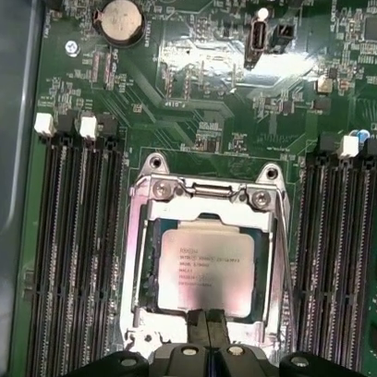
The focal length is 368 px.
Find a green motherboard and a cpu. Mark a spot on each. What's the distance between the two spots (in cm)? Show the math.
Green motherboard: at (203, 69), depth ≈ 17.9 cm
Cpu: at (205, 268), depth ≈ 17.0 cm
Offset in the image plane ≈ 9.5 cm
Depth offset = 17.9 − 17.0 = 0.9 cm
Straight-line distance = √(offset in the image plane² + depth offset²) = √(9.5² + 0.9²) = 9.5 cm
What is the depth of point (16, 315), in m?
0.18
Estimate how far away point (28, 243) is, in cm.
17.9
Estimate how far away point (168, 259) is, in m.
0.17
